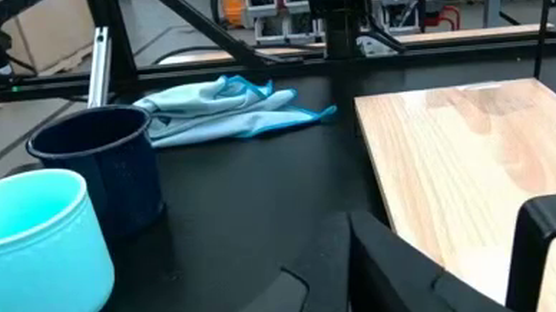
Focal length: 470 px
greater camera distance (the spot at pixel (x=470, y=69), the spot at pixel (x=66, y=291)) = The spot at pixel (x=470, y=69).
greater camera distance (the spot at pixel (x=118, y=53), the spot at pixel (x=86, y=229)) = The spot at pixel (x=118, y=53).
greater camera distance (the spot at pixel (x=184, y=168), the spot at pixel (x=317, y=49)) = The spot at pixel (x=317, y=49).
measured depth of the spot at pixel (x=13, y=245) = 26.5 centimetres.
